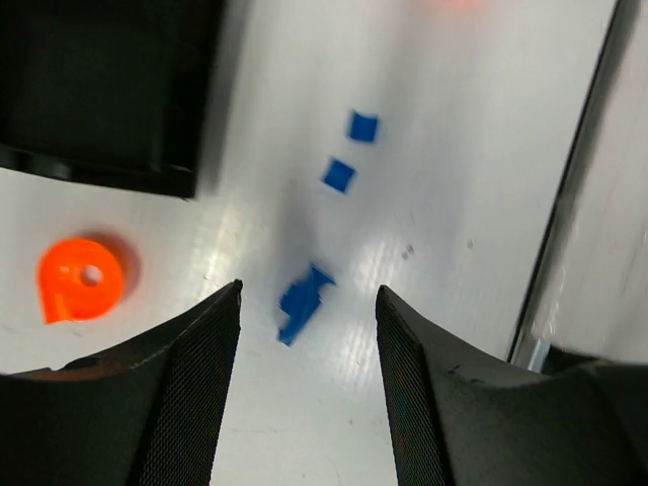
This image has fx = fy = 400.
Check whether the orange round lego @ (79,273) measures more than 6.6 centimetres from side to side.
nope
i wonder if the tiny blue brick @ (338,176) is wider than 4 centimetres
nope
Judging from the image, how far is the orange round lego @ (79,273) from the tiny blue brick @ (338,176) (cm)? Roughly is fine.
16
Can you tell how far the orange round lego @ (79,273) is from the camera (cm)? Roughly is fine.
23
